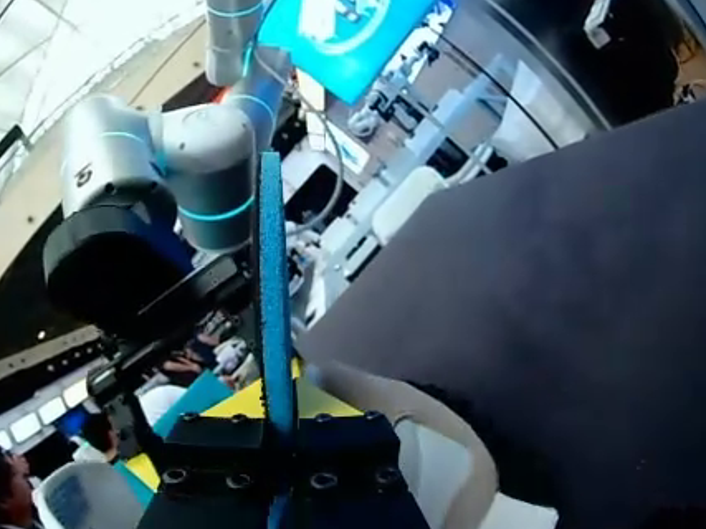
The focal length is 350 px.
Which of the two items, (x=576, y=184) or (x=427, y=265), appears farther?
(x=427, y=265)

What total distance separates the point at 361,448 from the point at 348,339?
1.685ft

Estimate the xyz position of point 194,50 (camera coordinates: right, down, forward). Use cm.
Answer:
(-266.1, -384.4, 490.7)

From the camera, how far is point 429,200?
0.890m

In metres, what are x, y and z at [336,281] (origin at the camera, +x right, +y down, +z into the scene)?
(-0.091, 0.097, 1.958)

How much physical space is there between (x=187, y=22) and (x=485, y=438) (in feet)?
21.552

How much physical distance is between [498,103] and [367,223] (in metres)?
1.641

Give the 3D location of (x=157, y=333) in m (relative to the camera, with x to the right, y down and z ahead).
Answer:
(-0.115, 0.043, 0.184)

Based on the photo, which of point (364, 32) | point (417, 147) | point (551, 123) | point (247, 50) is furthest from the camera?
point (417, 147)

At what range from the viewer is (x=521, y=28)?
1.210 metres

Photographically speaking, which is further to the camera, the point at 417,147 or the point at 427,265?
the point at 417,147

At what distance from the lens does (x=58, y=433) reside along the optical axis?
4182mm

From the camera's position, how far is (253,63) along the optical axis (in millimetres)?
517

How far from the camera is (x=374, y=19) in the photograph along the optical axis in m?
1.260

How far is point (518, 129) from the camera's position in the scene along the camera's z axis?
5.767 feet

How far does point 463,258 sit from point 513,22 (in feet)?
4.825

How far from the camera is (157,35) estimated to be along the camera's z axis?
4287 mm

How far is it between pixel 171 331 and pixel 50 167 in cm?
674.8

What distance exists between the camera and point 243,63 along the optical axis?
508 millimetres

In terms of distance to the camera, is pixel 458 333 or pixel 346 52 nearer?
pixel 458 333

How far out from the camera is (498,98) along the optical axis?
238.6cm

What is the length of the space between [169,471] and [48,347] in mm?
8169

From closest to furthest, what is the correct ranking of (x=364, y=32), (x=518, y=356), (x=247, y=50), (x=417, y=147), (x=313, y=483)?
1. (x=313, y=483)
2. (x=518, y=356)
3. (x=247, y=50)
4. (x=364, y=32)
5. (x=417, y=147)
